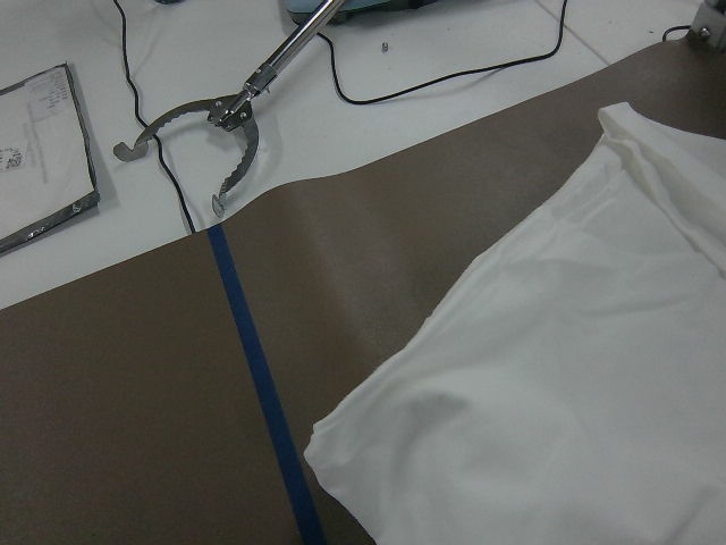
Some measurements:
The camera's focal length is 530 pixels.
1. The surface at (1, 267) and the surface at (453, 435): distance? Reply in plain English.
Measured point to point, the surface at (1, 267) and the surface at (453, 435) are 18.3 inches apart.
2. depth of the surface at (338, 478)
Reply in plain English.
Relative to the camera, the surface at (338, 478) sits at a depth of 9.5 inches.
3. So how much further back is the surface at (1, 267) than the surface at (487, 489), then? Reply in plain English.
Compared with the surface at (487, 489), the surface at (1, 267) is farther from the lens by 10.3 inches.
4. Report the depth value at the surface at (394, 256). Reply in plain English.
The camera sees the surface at (394, 256) at a depth of 12.5 inches.
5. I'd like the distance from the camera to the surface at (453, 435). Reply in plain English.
Along the camera's viewing axis, the surface at (453, 435) is 9.5 inches out.
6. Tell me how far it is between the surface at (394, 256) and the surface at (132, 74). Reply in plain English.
The surface at (394, 256) and the surface at (132, 74) sit about 19.1 inches from each other.
